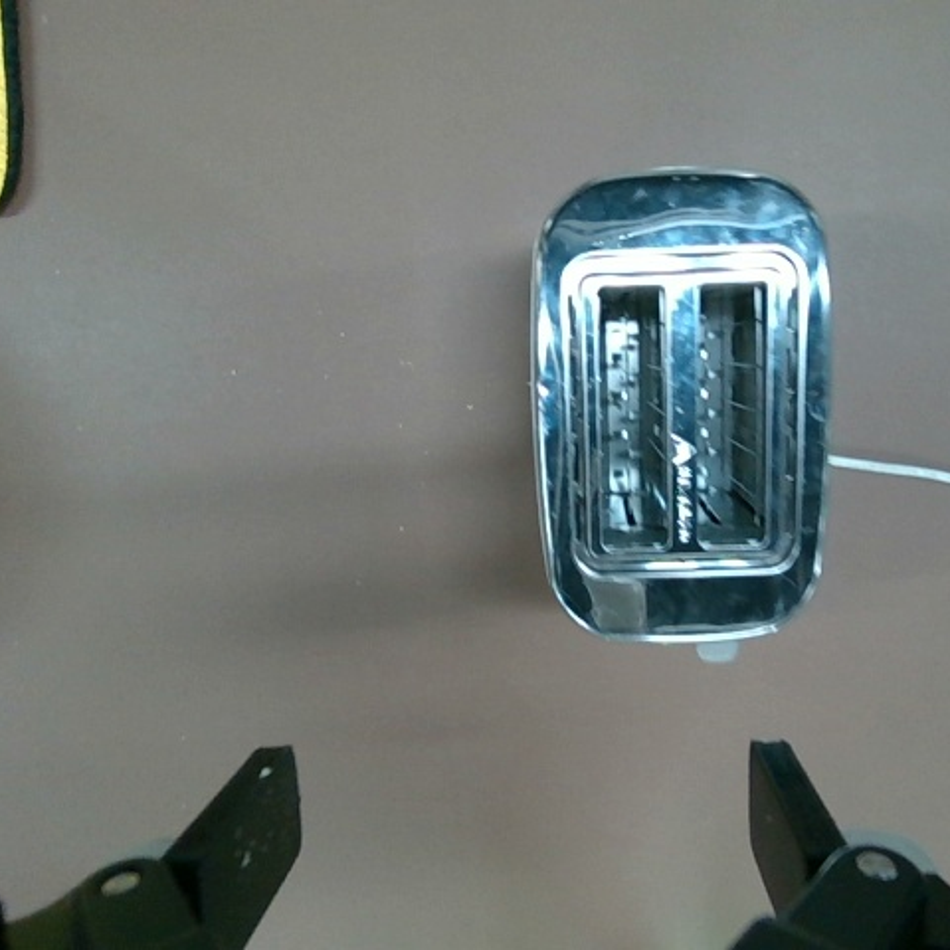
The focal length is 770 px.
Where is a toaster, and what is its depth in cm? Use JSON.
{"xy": [683, 426], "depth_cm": 40.2}
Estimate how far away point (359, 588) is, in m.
0.61
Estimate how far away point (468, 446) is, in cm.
58.7
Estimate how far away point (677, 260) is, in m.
0.38
